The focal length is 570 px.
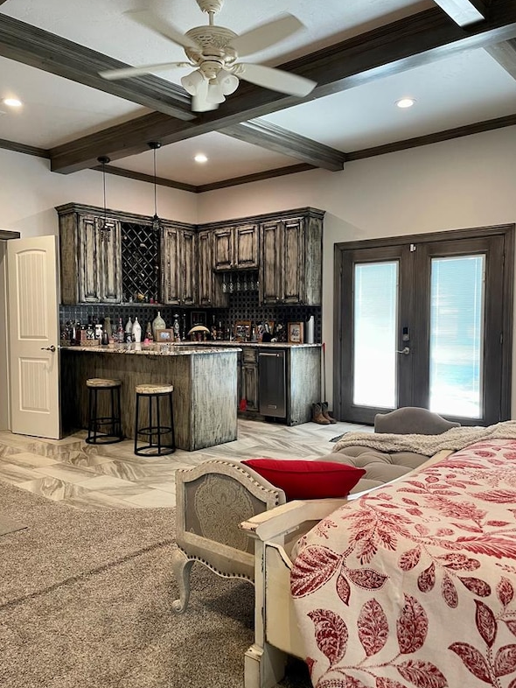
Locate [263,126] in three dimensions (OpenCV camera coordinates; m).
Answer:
(0.06, -2.18, 5.72)

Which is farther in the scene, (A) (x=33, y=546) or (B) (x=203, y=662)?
(A) (x=33, y=546)

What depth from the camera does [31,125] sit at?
231 inches

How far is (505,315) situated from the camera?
5.60 m

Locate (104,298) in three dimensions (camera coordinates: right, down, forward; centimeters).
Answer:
(-189, -57, 699)

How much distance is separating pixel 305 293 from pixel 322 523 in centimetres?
536

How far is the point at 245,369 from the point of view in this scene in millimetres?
7235

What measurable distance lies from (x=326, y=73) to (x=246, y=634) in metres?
3.78

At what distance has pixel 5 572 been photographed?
2.78m

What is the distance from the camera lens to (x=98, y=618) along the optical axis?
235 cm

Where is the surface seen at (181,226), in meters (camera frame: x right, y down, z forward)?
(-1.08, -1.67, 8.04)

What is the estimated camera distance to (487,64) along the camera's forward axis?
14.4 ft

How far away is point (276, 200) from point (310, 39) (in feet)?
11.6

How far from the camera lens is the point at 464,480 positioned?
2060mm

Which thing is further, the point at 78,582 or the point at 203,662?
the point at 78,582

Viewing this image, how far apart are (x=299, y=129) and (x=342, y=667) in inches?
214

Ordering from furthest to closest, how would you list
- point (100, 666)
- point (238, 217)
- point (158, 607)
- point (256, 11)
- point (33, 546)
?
point (238, 217), point (256, 11), point (33, 546), point (158, 607), point (100, 666)

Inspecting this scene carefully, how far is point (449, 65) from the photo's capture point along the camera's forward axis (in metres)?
4.39

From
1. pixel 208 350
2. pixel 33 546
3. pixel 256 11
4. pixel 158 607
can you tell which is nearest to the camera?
pixel 158 607

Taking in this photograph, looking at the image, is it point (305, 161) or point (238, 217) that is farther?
point (238, 217)

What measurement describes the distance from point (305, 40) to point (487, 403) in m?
3.81

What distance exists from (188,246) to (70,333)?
219 centimetres

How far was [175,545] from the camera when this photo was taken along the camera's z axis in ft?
10.2
